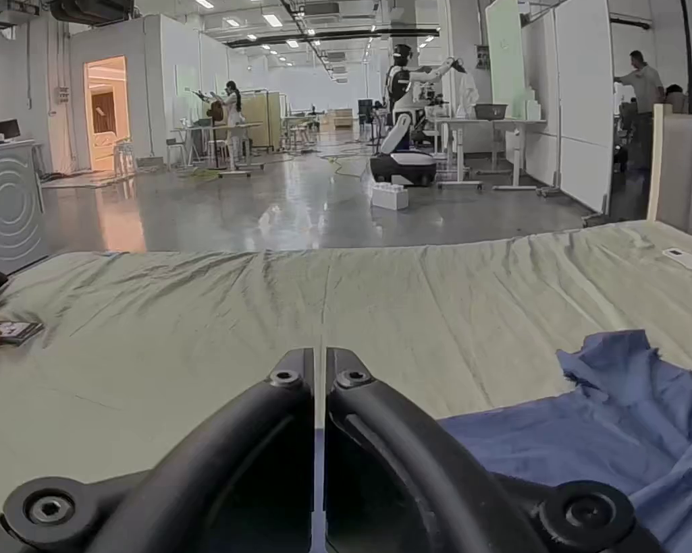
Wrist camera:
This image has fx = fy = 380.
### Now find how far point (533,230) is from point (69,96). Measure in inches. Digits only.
306.3

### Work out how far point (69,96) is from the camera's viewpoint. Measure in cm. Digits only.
544.8

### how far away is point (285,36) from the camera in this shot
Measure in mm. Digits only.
6030

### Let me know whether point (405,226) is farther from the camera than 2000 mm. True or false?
true

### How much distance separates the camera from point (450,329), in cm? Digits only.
65.1

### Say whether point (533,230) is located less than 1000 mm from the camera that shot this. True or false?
false

